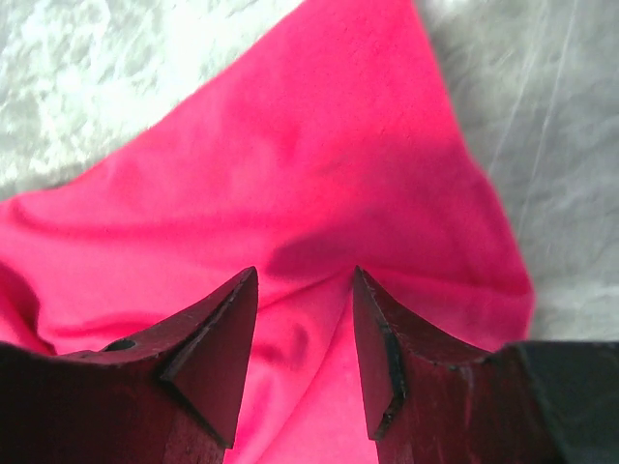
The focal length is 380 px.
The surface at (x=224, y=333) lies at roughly 0.100 meters from the camera.
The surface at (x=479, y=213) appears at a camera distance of 0.128 meters.
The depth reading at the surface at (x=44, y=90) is 0.160 meters.
